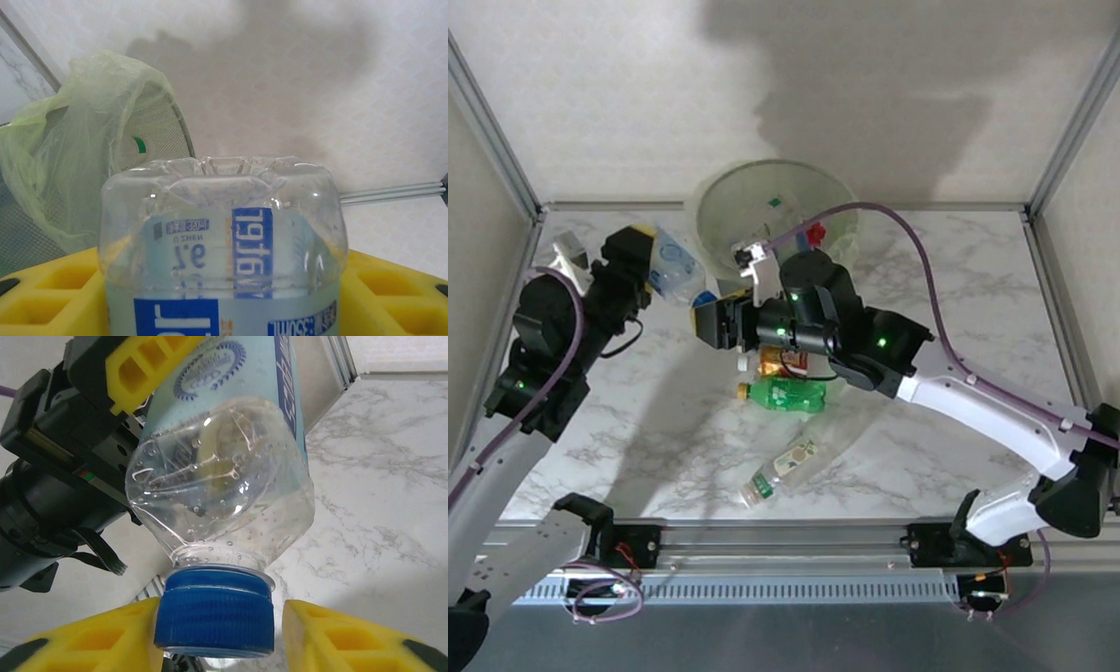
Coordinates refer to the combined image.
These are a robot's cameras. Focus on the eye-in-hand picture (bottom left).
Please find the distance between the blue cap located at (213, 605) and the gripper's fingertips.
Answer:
My estimate: 2.7 cm.
